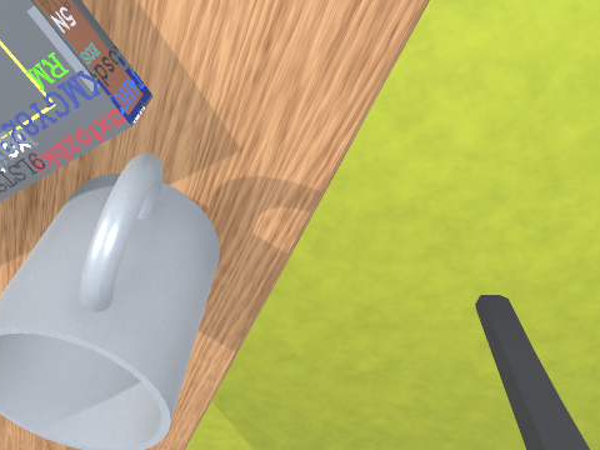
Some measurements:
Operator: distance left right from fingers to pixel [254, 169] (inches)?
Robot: Right by 0.3 inches.
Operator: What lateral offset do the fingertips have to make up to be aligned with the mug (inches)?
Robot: Left by 1.4 inches.
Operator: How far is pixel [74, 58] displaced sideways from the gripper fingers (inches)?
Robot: Left by 1.9 inches.
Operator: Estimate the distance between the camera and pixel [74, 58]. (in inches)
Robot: 6.3 inches.
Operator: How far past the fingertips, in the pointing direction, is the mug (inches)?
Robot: 0.7 inches.
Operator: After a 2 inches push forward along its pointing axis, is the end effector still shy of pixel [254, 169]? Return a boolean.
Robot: True
